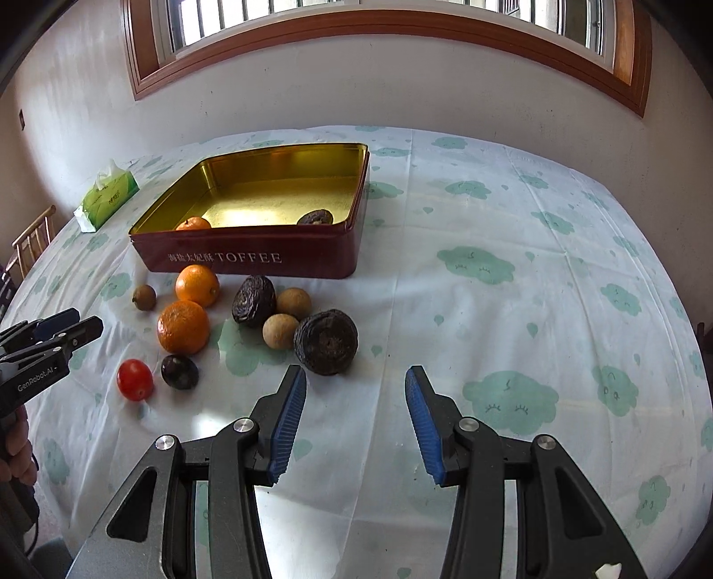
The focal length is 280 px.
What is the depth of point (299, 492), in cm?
12.3
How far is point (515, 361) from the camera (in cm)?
16.6
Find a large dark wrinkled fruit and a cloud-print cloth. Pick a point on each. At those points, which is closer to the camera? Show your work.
Large dark wrinkled fruit: pixel (326, 340), depth ~ 15.8 cm
Cloud-print cloth: pixel (490, 267), depth ~ 22.2 cm
Compare the depths: 15.8 < 22.2
Closer: large dark wrinkled fruit
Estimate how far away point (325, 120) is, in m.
0.58
